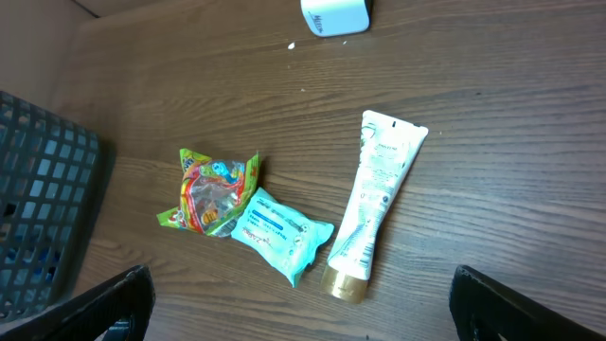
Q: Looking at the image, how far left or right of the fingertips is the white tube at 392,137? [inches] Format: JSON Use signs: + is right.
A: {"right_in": 4.0}
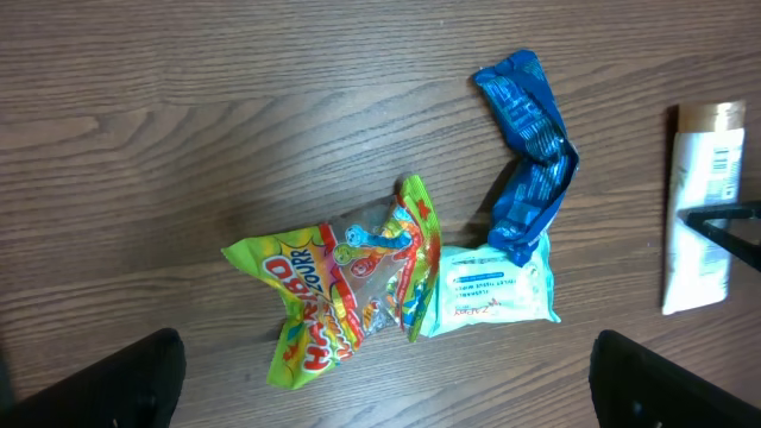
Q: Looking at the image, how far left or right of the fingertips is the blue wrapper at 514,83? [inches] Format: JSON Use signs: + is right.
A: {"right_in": 4.3}
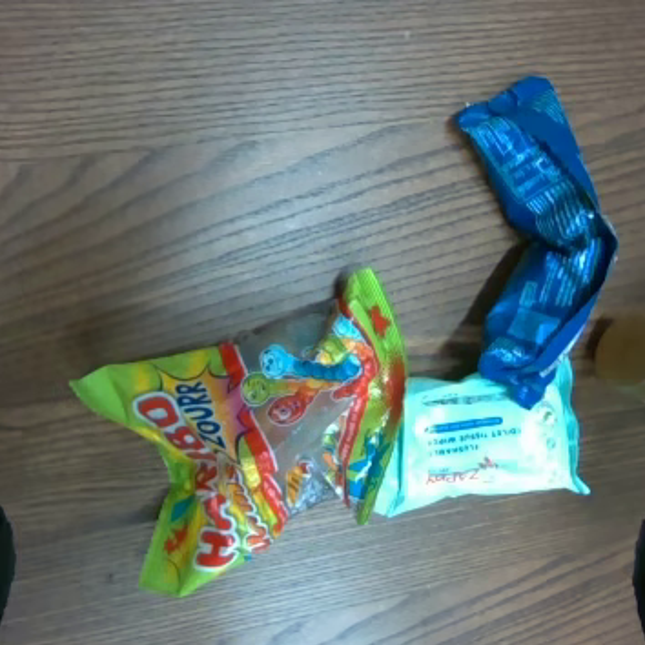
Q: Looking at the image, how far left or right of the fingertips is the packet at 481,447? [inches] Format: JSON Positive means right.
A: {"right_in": 3.7}
